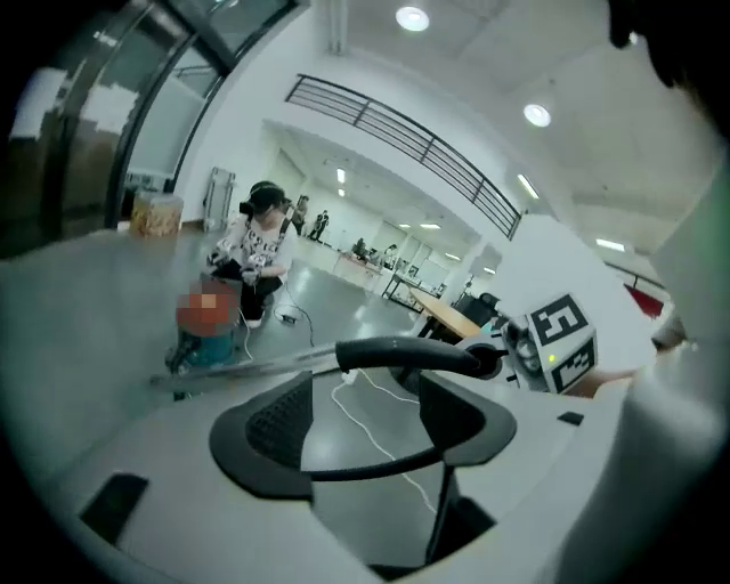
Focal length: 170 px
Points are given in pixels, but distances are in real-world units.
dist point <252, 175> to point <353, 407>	181.1 inches
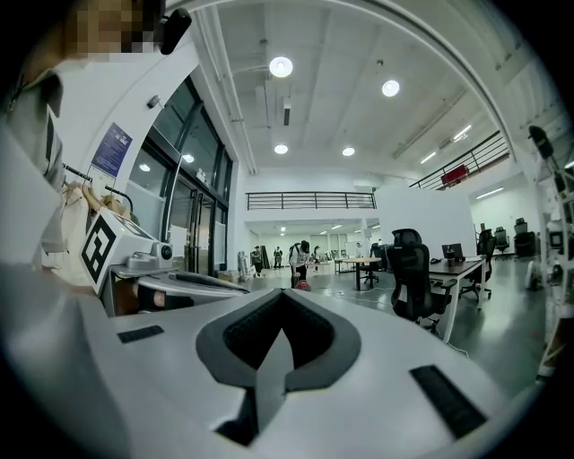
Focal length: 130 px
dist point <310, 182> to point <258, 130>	130.0 inches
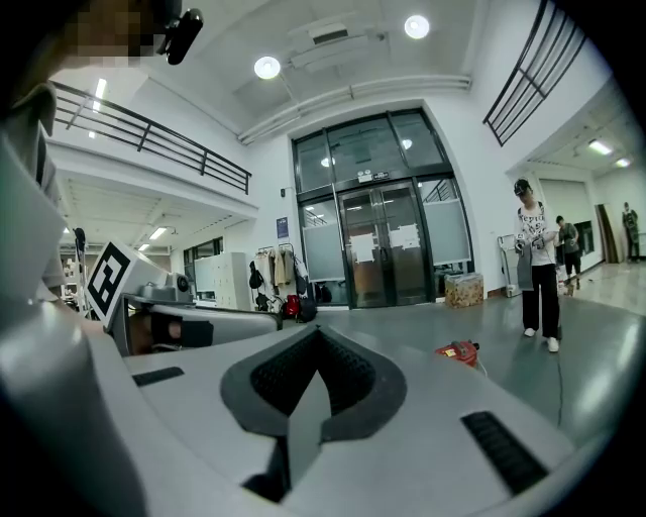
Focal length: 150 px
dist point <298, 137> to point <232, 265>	151.6 inches
